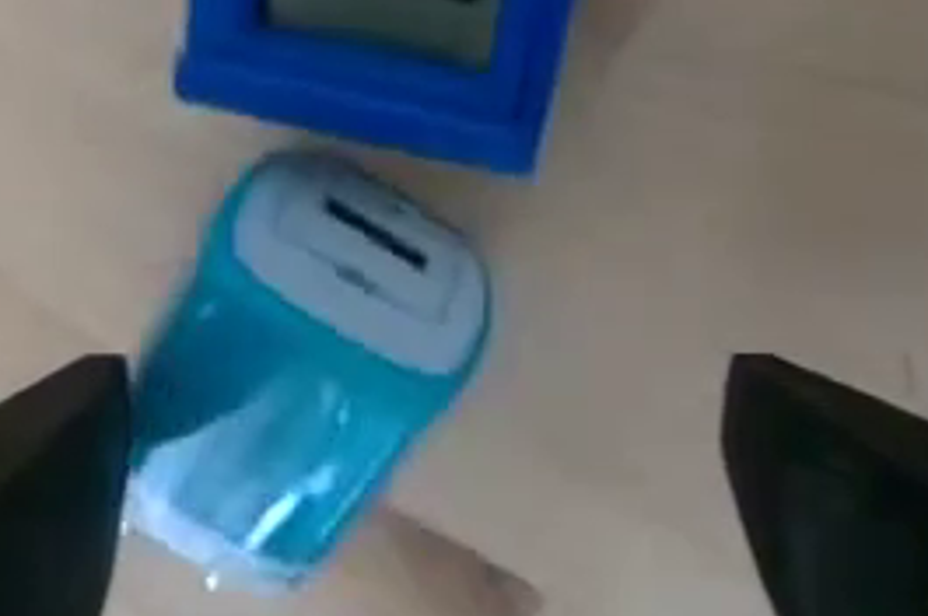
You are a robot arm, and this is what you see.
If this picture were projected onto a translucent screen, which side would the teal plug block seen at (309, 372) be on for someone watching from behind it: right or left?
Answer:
right
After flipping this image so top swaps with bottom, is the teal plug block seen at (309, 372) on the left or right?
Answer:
left
